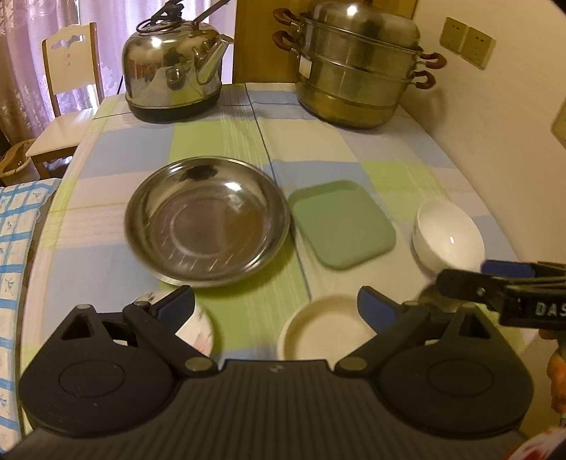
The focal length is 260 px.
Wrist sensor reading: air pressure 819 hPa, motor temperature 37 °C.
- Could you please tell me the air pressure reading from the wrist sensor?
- The air pressure reading is 819 hPa.
- Find the real distance, not the image one, between the green square plate at 341,225 and the spot at 141,87.
- 45.4 centimeters
- Along the viewing direction, how far away is the cream dish at 322,329?
- 27.7 centimeters
- Which would the camera see as farther away: the steel kettle at 173,71 or the spot at 209,226?
- the steel kettle
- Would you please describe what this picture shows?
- A black gripper is held over a table with a checked cloth, on which there are a metal bowl, a kettle, a stacked pot, a green board and some pale dishes.
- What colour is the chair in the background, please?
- Light wood or cream
- What is the direct line distance between the white bowl at 448,237 and the stacked steamer pot at 357,71?
- 34.3 centimeters
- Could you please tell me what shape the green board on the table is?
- Rectangular with rounded corners
